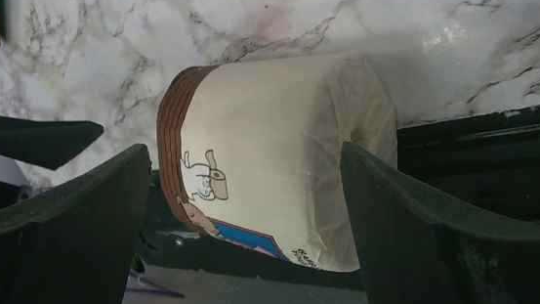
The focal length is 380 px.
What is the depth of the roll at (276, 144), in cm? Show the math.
Real size ≈ 10.4 cm
Opposite edges: (276, 60), (276, 257)
Apparent size = 257 − 60 = 197 px
Distance from the camera = focal length × real size ÷ apparent size = 380 × 10.4 ÷ 197 = 20.1 cm
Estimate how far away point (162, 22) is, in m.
0.32
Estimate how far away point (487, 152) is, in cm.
22.0
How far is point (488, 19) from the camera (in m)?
0.19
